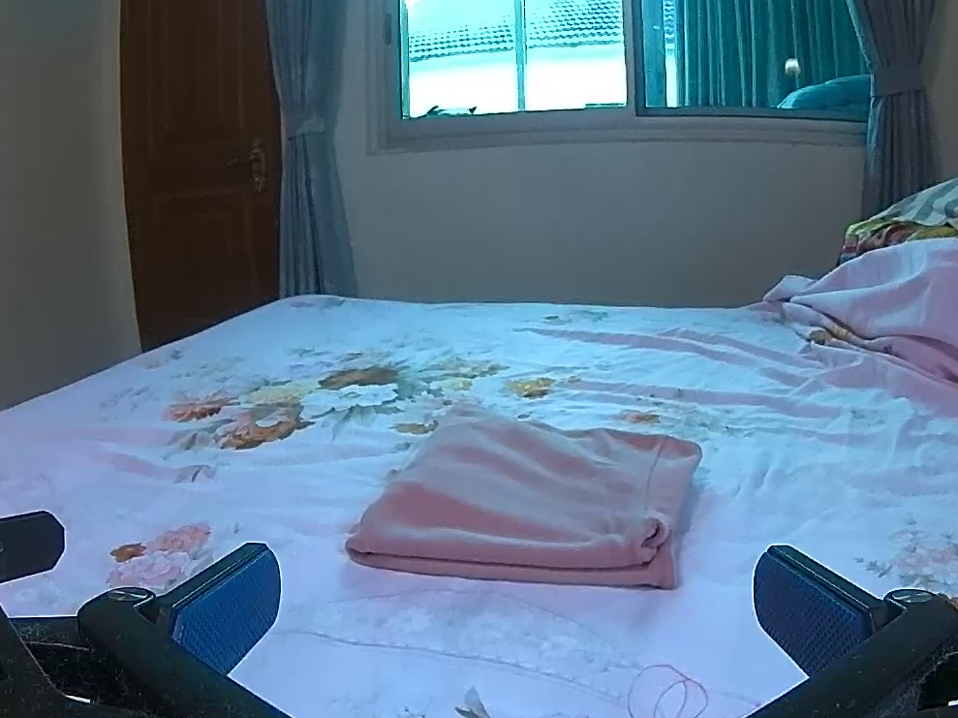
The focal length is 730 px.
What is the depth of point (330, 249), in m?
2.19
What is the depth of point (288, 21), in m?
1.98
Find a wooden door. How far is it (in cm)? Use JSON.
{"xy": [200, 125], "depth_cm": 228.8}
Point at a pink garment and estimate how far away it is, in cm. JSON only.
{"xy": [535, 510], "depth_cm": 55.6}
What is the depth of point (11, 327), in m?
2.11
